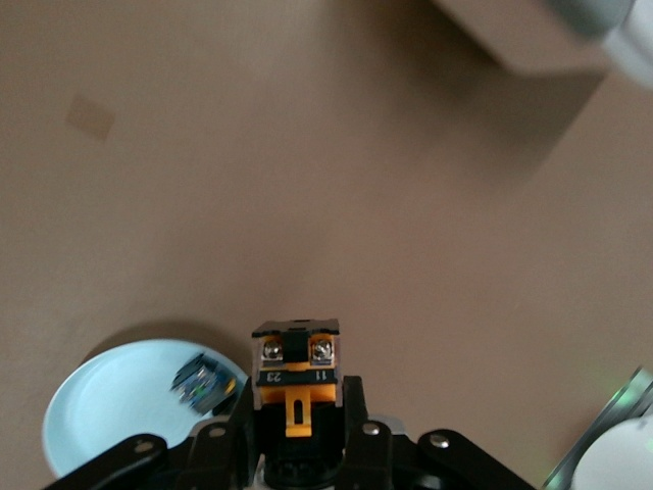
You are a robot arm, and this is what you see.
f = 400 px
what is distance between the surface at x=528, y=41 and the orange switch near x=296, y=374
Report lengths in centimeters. 27.5
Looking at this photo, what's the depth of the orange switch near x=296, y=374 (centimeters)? 12.8
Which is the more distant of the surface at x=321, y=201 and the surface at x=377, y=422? surface at x=321, y=201
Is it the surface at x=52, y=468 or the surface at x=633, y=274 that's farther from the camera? surface at x=633, y=274
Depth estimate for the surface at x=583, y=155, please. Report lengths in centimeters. 38.6
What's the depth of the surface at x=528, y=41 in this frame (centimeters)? 27.0
